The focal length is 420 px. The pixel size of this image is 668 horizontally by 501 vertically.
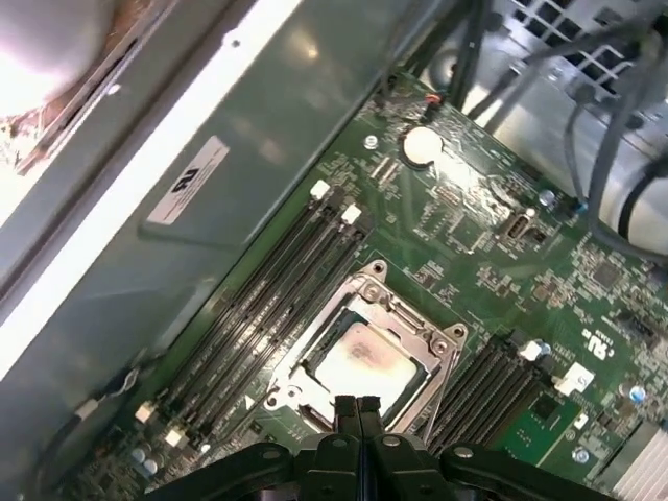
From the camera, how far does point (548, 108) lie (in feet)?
0.787

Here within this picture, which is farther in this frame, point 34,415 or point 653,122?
point 653,122

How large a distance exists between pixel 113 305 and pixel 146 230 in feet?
0.116

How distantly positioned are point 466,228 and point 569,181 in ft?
0.233

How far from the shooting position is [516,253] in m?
0.225

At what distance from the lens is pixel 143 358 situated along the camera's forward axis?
0.220 m

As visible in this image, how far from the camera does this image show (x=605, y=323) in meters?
0.223

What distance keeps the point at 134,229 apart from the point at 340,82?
109mm

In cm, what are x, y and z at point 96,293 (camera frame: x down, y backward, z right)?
(1.1, -11.9, -6.8)

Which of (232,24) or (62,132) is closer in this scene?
(232,24)

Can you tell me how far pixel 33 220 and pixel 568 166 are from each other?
25.6 centimetres

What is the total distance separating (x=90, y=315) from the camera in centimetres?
12.6

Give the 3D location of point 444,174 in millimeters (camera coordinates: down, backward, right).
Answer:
(-44, -227, 62)

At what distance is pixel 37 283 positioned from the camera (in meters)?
0.081

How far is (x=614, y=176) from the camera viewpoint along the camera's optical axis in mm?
238

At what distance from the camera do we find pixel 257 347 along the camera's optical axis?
0.227 m

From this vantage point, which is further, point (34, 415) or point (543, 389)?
point (543, 389)

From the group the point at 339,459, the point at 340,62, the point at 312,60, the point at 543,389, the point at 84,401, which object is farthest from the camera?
the point at 543,389

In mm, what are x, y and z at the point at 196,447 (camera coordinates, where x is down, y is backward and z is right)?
(101, -216, -71)

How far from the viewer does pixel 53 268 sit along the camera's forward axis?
8.1 centimetres

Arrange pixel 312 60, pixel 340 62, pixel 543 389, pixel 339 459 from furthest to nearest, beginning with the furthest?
pixel 543 389 > pixel 340 62 > pixel 312 60 > pixel 339 459

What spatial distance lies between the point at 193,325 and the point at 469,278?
6.04 inches
